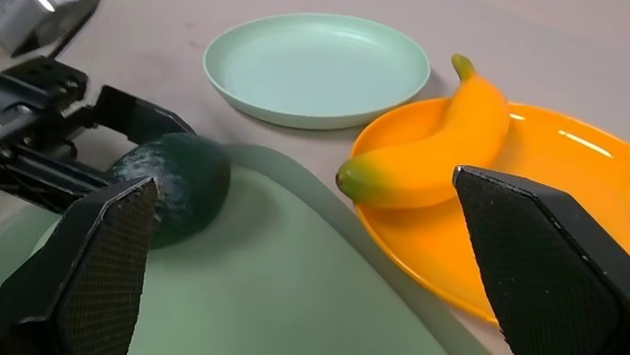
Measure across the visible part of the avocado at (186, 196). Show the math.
Physical span ~ 5.1 cm
Edge pixels: (155, 141), (204, 227)
Apparent span = sqrt((204 - 155)**2 + (227 - 141)**2) = 99 px
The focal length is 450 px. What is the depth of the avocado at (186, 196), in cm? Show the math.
Depth = focal length * physical span / apparent span = 450 * 5.1 / 99 = 23.2 cm
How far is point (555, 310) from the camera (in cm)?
6.8
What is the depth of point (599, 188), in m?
0.270
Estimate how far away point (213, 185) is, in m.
0.229
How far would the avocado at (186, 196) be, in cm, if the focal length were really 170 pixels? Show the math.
Depth = focal length * physical span / apparent span = 170 * 5.1 / 99 = 8.8 cm
